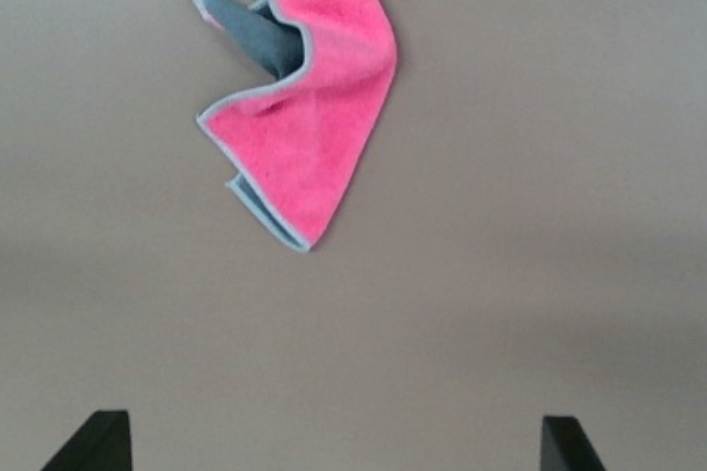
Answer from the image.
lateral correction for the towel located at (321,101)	Left
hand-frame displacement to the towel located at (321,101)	Left by 36 mm, then up by 73 mm, then forward by 377 mm
